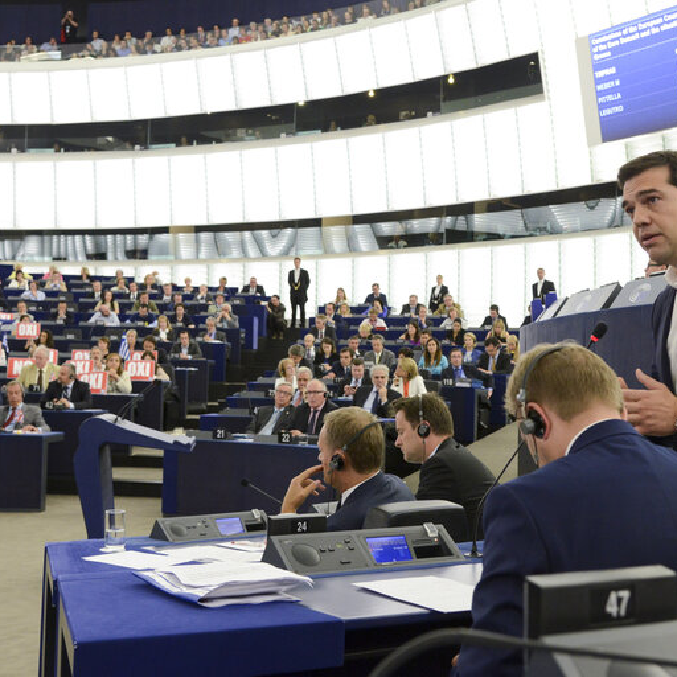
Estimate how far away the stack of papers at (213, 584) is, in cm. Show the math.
Edges: (154, 588), (308, 576)
True span ≈ 33.3 cm
Apparent span = √((308 - 154)² + (588 - 576)²) = 154 px
Focal length ≈ 940 px
Distance from the camera = focal length × true span / apparent span = 940 × 33.3 / 154 = 203.3 cm
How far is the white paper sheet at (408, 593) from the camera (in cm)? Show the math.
Edges: (355, 583), (471, 606)
True span ≈ 27.1 cm
Apparent span = √((471 - 355)² + (606 - 583)²) = 118 px
Distance from the camera = focal length × true span / apparent span = 940 × 27.1 / 118 = 215.9 cm
